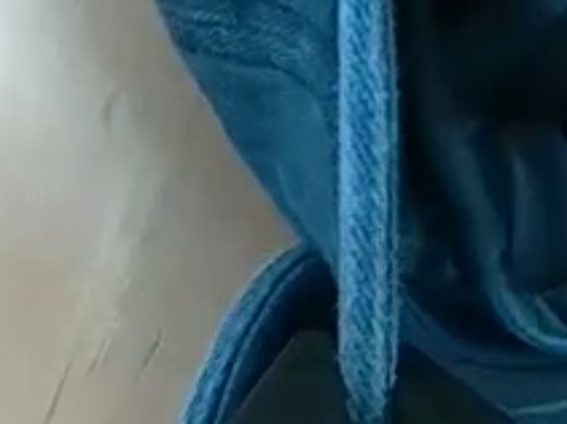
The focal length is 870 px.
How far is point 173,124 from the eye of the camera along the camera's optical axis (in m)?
0.172

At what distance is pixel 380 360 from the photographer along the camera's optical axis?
0.090 meters

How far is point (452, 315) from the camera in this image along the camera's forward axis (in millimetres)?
149

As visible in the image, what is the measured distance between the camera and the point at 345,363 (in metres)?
0.092

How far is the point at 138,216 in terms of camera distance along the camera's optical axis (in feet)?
0.554

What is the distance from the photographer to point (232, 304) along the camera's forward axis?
170 mm

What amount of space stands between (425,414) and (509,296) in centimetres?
7.0

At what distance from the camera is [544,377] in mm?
160

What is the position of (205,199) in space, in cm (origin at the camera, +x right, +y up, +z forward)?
(-1.5, 0.2, 17.3)

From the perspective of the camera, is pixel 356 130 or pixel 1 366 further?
pixel 1 366

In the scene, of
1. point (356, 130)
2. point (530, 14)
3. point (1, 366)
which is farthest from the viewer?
point (1, 366)

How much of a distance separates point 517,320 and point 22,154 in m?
0.095

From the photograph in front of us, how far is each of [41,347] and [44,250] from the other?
0.059 feet

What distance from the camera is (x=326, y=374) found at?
93 millimetres

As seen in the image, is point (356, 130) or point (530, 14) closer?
point (356, 130)

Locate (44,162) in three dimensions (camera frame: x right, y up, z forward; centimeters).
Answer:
(-4.5, 0.9, 16.5)

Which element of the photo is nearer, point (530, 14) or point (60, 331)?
point (530, 14)

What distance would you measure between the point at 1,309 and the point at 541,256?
3.87 inches

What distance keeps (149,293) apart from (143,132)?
3.1cm

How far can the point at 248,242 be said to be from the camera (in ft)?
0.570

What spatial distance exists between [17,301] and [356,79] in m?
0.097

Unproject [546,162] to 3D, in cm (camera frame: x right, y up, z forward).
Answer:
(4.3, 0.8, 14.3)

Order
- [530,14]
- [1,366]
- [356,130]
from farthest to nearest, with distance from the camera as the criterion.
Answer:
1. [1,366]
2. [530,14]
3. [356,130]
